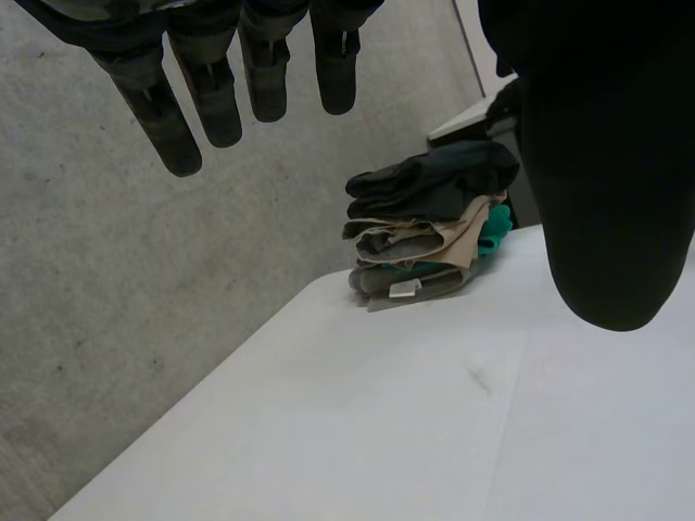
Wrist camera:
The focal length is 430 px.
**Question:** How much distance separates the camera from point <41, 361> (cm)?
**Answer:** 56.2

**Question:** what is distance between point <142, 444> and point <505, 502>
Give it in cm.
**Answer:** 52.4

**Question:** depth from camera for point <329, 221>
Give it in cm.
**Answer:** 112.3

**Question:** What distance separates point <505, 502> from the camera (cm)?
**Answer:** 29.4

**Question:** How far from point <41, 361> is point <329, 221> (cm)?
**Answer:** 70.8

**Question:** Please compute the straight-line distance between point <456, 495> and point <573, 440>. Give it in cm.
**Answer:** 9.7

**Question:** the camera and point <573, 440> more than 60 cm apart?
**Answer:** No

**Question:** At what distance from the camera does point <142, 444> appear (cm)?
**Answer:** 61.1

